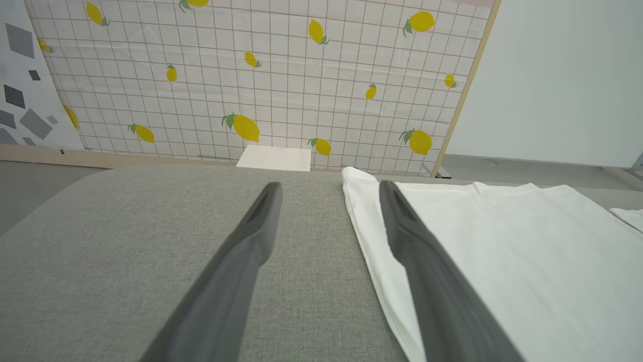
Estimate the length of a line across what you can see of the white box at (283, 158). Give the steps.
True size ≈ 22.4 cm
Opposite edges: (241, 155), (310, 160)
Size in the image = √((310 − 241)² + (160 − 155)²) = 69 px
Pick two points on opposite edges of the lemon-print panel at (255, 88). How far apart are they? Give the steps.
True size ≈ 128.4 cm
Opposite edges: (57, 88), (466, 88)
Size in the image = 466 − 57 = 409 px
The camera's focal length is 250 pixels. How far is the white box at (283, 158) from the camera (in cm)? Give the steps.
Distance from the camera = focal length × true size / size in the image = 250 × 22.4 / 69 = 81.2 cm
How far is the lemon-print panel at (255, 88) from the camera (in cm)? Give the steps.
Distance from the camera = focal length × true size / size in the image = 250 × 128.4 / 409 = 78.5 cm
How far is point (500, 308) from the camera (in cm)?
18.5
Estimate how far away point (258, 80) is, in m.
0.734
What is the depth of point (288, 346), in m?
0.156
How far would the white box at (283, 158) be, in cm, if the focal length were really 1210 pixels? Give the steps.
Distance from the camera = focal length × true size / size in the image = 1210 × 22.4 / 69 = 392.8 cm
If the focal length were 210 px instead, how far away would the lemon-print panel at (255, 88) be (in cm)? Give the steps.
Distance from the camera = focal length × true size / size in the image = 210 × 128.4 / 409 = 65.9 cm
